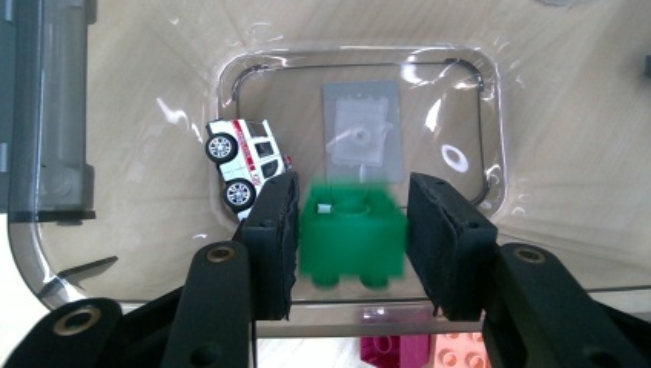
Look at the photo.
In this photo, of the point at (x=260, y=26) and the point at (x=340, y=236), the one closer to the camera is the point at (x=340, y=236).
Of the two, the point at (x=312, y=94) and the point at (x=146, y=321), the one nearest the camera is the point at (x=146, y=321).
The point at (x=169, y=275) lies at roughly 22.4 cm from the camera.
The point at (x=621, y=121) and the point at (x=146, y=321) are 29.9 cm apart.
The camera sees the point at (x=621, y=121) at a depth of 22.9 cm.
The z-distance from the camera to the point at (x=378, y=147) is 22.6 cm.
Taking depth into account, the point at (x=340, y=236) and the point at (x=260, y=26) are 19.2 cm apart.
